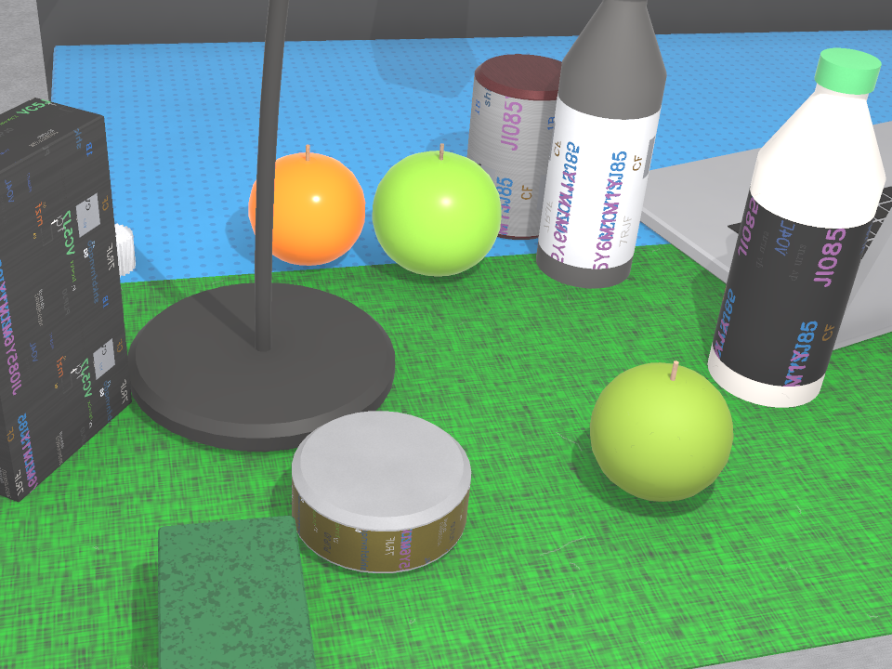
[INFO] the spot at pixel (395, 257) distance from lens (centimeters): 73.9
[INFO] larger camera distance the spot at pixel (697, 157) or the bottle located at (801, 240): spot at pixel (697, 157)
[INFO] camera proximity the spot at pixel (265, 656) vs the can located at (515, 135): spot at pixel (265, 656)
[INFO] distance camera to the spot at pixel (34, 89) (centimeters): 308.9
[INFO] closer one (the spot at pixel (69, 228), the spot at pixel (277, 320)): spot at pixel (69, 228)
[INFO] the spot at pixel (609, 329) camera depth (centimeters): 72.3
